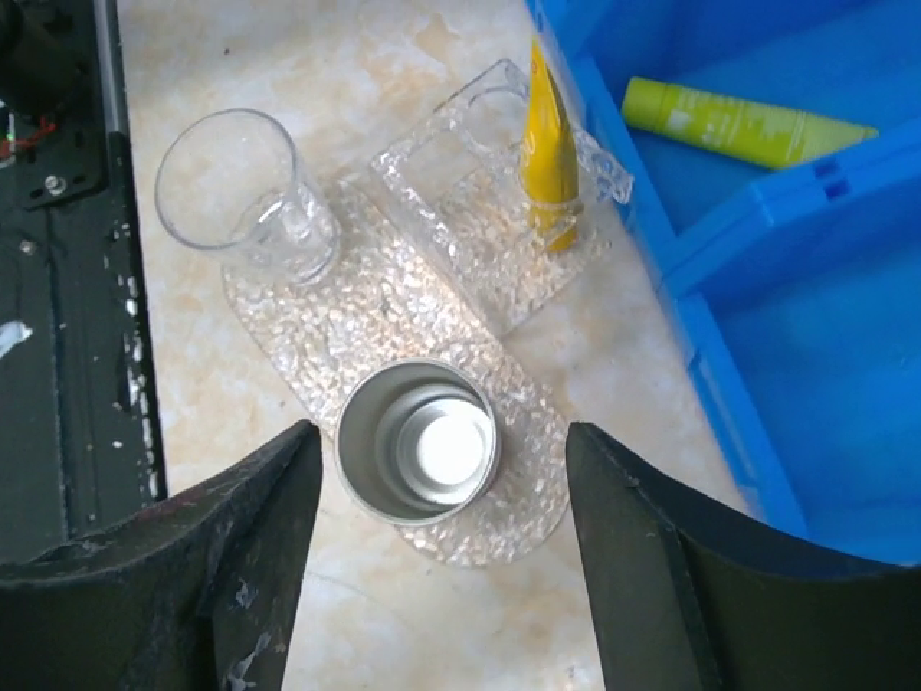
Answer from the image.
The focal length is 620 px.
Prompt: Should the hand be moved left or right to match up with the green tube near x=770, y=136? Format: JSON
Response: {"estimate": "right"}

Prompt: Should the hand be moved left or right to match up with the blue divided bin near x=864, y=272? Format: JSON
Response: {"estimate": "right"}

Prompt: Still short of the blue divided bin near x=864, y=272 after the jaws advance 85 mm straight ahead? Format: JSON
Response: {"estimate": true}

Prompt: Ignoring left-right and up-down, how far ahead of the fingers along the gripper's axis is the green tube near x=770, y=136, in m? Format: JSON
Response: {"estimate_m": 0.248}

